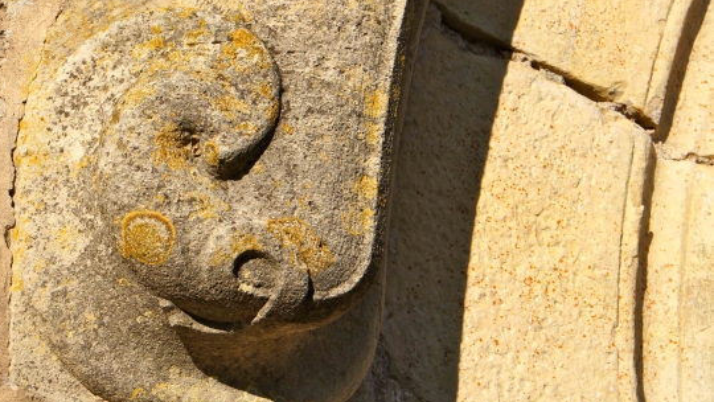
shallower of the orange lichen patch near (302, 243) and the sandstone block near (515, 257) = orange lichen patch
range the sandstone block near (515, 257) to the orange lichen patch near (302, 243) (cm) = 28
